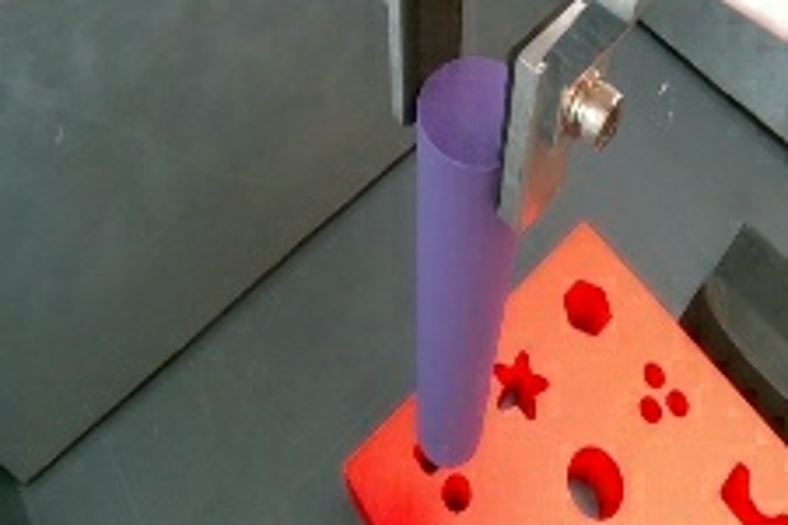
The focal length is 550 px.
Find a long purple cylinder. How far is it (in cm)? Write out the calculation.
Location: (453, 274)
Edge pixels: (419, 261), (510, 263)
Span in pixels = √((510 − 419)² + (263 − 261)²) = 91 px
Physical span ≈ 3.0 cm
Depth = focal length × physical span ÷ span in pixels = 550 × 3.0 ÷ 91 = 18.1 cm
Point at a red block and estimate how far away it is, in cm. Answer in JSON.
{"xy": [649, 519], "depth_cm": 32.8}
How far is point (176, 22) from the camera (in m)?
0.39
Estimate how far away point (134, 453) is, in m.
0.38
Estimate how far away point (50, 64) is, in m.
0.35
